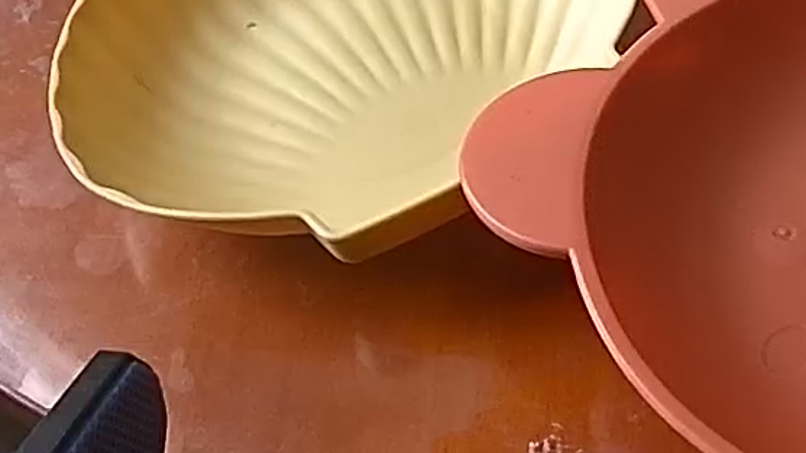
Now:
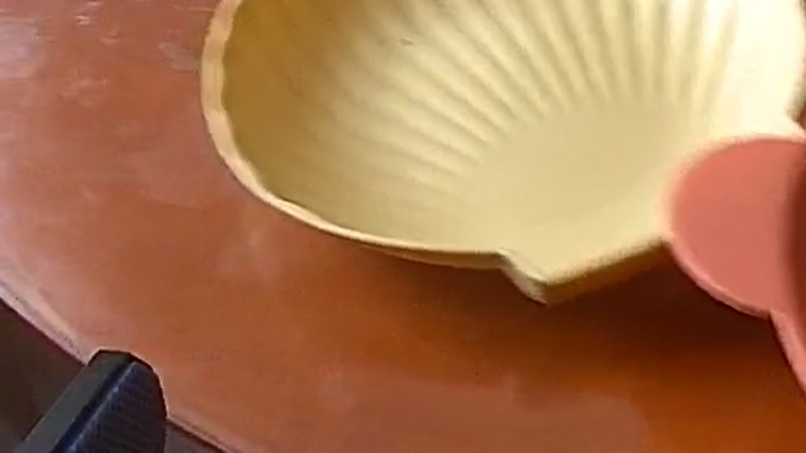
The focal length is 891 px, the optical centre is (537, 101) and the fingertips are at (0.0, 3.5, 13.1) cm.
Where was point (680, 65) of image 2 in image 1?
[524, 11]
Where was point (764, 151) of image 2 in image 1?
[566, 83]
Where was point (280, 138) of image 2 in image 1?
[122, 131]
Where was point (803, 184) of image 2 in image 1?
[607, 113]
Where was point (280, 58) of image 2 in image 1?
[128, 56]
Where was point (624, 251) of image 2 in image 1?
[419, 201]
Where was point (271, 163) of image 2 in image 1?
[106, 155]
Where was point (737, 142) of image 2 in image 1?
[539, 78]
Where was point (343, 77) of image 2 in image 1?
[189, 67]
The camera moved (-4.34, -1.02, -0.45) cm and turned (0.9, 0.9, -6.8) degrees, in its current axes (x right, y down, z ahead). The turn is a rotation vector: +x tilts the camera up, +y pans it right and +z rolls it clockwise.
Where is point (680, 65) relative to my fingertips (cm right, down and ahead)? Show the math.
In image 1: (524, 11)
Lens distortion: small
Without the rotation = (524, 11) rotated by (-0.9, -0.9, 6.8) degrees = (520, 23)
Shift in x = 520 - 680 = -160 px
Pixels from centre = 520 - 537 = -17 px
Depth = (focal length × move right - pixels from centre × move ahead) / shift = (891 × (-4.34) - (-17) × (-0.45)) / (-160) = (-3866.94 - 7.65) / (-160) = -3874.59 / (-160) = 24.2 cm
Right of the camera = (x - centre x) × depth / focal length = (680 - 537) × 24.2 / 891 = 3.9 cm
Down from the camera = (y - centre y) × depth / focal length = (65 - 101) × 24.2 / 891 = -1.0 cm
Offset = (right, down, depth) - fingertips = (3.9, -1.0, 24.2) - (0.0, 3.5, 13.1) = (3.9, -4.5, 11.1) cm
Is that point where the fingertips would close? no
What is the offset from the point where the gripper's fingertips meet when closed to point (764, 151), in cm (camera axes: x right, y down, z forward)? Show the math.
In image 1: (566, 83)
Lens distortion: small
Without the rotation = (566, 83) rotated by (-0.9, -0.9, 6.8) degrees = (553, 100)
Shift in x = 553 - 764 = -211 px
Pixels from centre = 553 - 537 = 16 px
Depth = (focal length × move right - pixels from centre × move ahead) / shift = (891 × (-4.34) - 16 × (-0.45)) / (-211) = (-3866.94 - (-7.2)) / (-211) = -3859.74 / (-211) = 18.3 cm
Right of the camera = (x - centre x) × depth / focal length = (764 - 537) × 18.3 / 891 = 4.7 cm
Down from the camera = (y - centre y) × depth / focal length = (151 - 101) × 18.3 / 891 = 1.0 cm
Offset = (right, down, depth) - fingertips = (4.7, 1.0, 18.3) - (0.0, 3.5, 13.1) = (4.7, -2.5, 5.2) cm
Is that point where the fingertips would close? no
